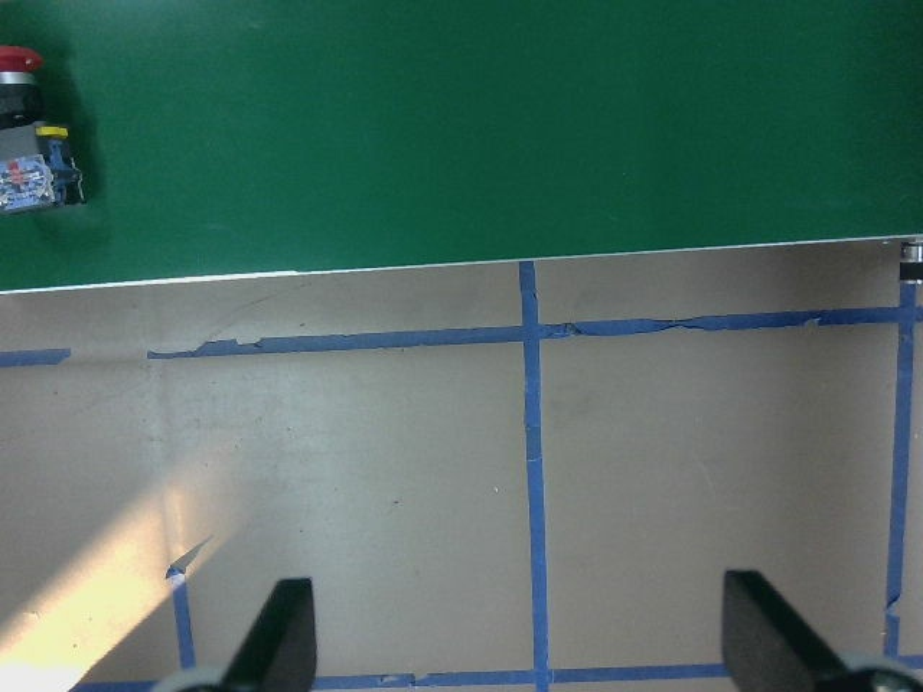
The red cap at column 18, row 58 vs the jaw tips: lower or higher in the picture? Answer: higher
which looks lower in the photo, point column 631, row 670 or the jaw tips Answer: point column 631, row 670
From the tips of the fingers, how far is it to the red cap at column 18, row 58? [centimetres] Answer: 34.7
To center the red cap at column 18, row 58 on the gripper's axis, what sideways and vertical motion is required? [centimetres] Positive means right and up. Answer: (-23.1, 17.9)
